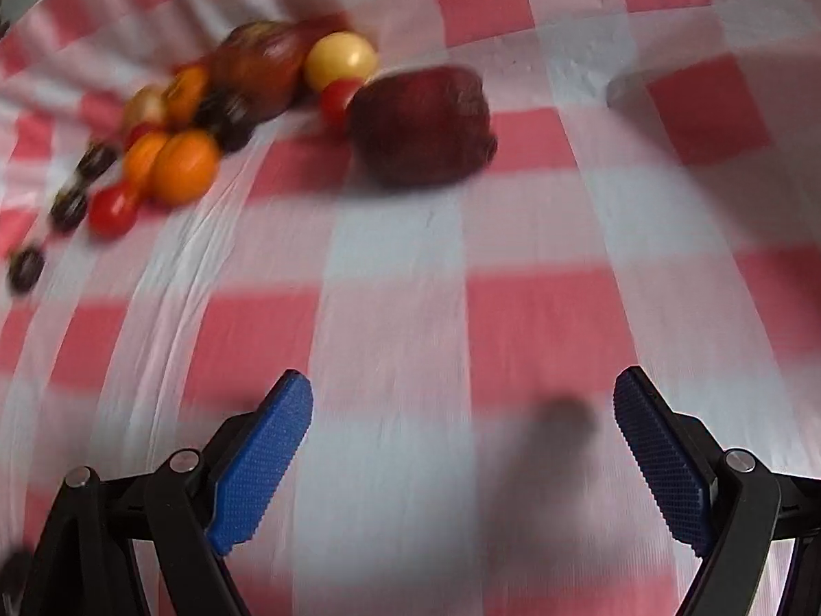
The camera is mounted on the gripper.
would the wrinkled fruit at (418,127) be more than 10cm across Nope.
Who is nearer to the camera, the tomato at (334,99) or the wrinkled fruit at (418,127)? The wrinkled fruit.
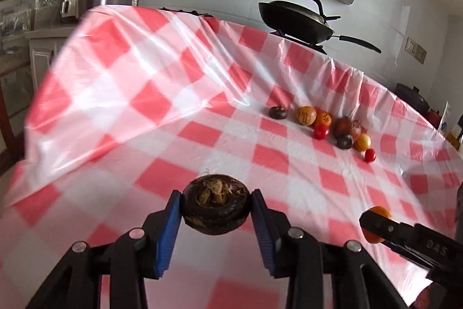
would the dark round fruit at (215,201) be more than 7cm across Nope.
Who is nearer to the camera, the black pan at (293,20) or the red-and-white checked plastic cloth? The red-and-white checked plastic cloth.
